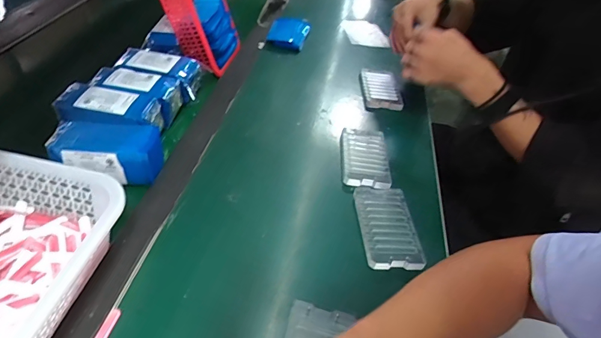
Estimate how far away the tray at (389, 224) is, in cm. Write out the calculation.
Edges: (380, 189), (398, 268)
Real size ≈ 10.5 cm
Apparent size = √((398 - 380)² + (268 - 189)²) = 81 px
Focal length ≈ 390 px
Depth = focal length × real size / apparent size = 390 × 10.5 / 81 = 50.6 cm
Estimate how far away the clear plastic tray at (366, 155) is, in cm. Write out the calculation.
Edges: (366, 130), (366, 186)
Real size ≈ 8.7 cm
Apparent size = 186 - 130 = 56 px
Depth = focal length × real size / apparent size = 390 × 8.7 / 56 = 60.6 cm
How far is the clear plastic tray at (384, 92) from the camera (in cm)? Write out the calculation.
Edges: (361, 89), (400, 89)
Real size ≈ 7.6 cm
Apparent size = 400 - 361 = 39 px
Depth = focal length × real size / apparent size = 390 × 7.6 / 39 = 76.0 cm
